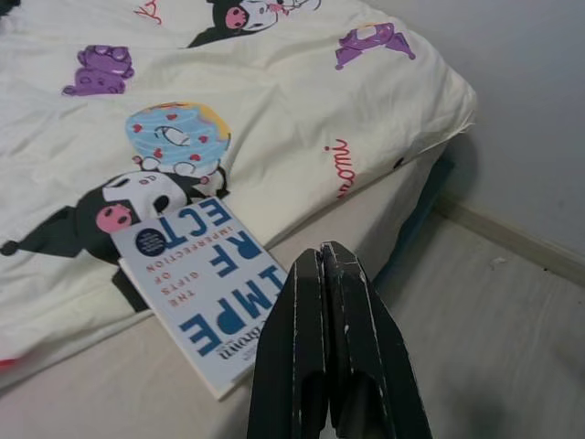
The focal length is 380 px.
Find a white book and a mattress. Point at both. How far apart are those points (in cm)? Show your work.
White book: at (203, 283), depth ≈ 39.9 cm
Mattress: at (92, 394), depth ≈ 37.9 cm
Difference in the image plane ≈ 15.4 cm
Depth difference = 39.9 - 37.9 = 2.0 cm
Total distance = √(difference in the image plane² + depth difference²) = √(15.4² + 2.0²) = 15.5 cm
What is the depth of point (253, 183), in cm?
47.9
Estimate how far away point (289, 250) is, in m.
0.46
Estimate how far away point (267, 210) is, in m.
0.46
